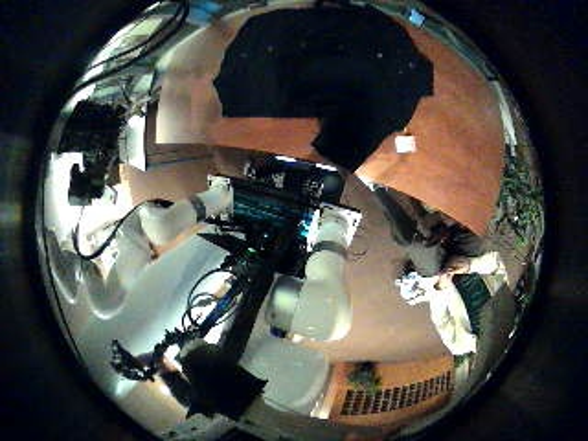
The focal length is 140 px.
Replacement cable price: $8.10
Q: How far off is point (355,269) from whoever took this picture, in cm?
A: About 130 cm
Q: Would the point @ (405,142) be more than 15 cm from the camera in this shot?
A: Yes
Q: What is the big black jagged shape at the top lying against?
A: an orange-brown surface
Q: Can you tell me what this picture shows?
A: It is a round fisheye view of a room with white robot arm parts, dark equipment and cables, a large black shape on an orange-brown surface, and some greenery near the right edge.
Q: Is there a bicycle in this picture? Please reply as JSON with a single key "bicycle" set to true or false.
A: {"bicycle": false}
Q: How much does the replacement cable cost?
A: The replacement cable costs $8.10.
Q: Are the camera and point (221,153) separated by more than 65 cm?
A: Yes
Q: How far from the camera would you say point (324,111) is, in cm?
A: About 26 cm
